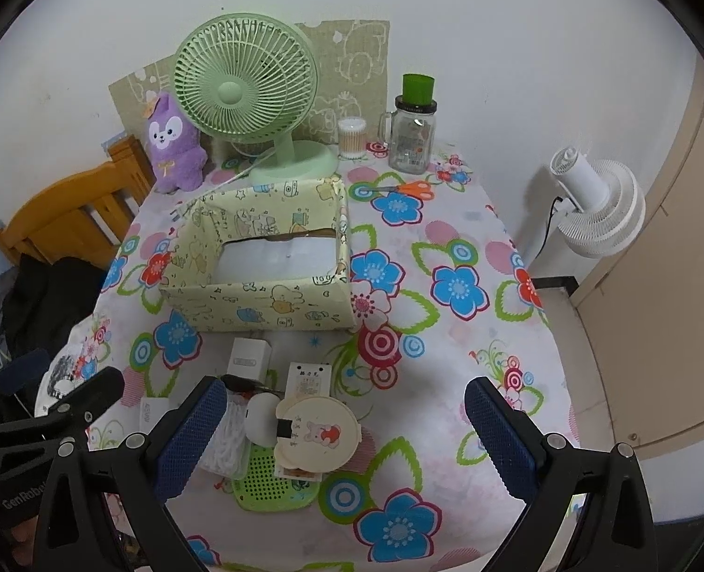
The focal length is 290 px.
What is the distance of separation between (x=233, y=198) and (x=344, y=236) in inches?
6.66

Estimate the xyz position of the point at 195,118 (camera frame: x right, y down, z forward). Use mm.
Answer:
(-237, -260, 339)

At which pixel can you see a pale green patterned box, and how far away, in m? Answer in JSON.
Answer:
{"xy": [264, 268], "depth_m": 0.374}

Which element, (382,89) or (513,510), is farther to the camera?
(382,89)

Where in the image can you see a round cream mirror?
(318, 437)

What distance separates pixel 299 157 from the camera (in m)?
0.504

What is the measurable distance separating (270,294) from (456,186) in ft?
1.319

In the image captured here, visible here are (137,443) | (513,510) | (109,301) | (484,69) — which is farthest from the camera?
(484,69)

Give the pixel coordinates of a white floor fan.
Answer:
(595,207)

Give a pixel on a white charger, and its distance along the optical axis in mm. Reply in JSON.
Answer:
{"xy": [250, 357], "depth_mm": 285}

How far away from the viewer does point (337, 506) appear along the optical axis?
21.8 centimetres

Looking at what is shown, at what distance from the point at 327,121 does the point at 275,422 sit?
564mm

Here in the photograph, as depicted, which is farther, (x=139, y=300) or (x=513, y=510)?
(x=139, y=300)

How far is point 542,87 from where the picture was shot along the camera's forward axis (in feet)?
1.454

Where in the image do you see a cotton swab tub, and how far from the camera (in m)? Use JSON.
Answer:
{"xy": [351, 136], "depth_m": 0.496}

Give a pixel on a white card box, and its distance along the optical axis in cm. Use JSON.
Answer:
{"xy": [308, 379], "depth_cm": 27.5}

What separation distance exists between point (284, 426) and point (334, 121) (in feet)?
1.869

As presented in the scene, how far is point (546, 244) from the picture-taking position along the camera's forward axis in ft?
3.152

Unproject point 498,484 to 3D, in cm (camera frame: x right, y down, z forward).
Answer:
(15.5, 20.5, 21.8)

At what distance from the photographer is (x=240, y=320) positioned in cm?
29.4

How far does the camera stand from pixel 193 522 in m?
0.193

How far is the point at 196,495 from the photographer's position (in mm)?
213

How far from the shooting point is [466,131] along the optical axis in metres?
0.568
